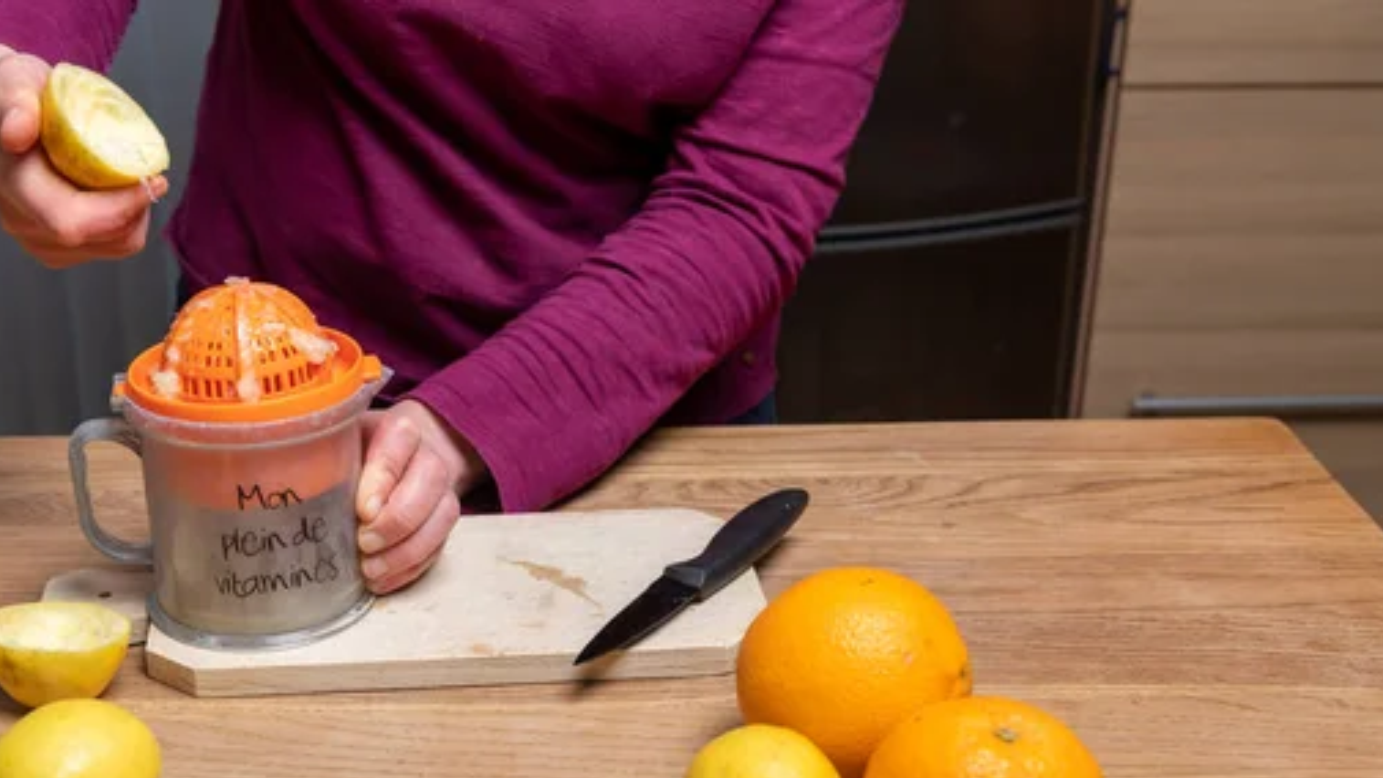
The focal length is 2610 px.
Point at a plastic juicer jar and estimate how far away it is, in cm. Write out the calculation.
Location: (242, 469)
Endpoints: (239, 280), (245, 647)
Apparent span = √((245 − 239)² + (647 − 280)²) = 367 px
Actual span ≈ 14.8 cm
Depth = focal length × actual span / apparent span = 2610 × 14.8 / 367 = 105.3 cm
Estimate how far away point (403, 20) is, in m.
1.30
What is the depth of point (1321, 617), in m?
1.12
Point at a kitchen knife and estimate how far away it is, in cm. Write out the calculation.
Location: (702, 571)
Endpoints: (573, 664), (806, 494)
Apparent span = √((806 − 573)² + (664 − 494)²) = 288 px
Actual span ≈ 12.4 cm
Depth = focal length × actual span / apparent span = 2610 × 12.4 / 288 = 112.4 cm
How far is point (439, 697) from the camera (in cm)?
106.4
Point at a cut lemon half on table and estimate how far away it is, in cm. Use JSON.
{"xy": [53, 650], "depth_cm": 103.2}
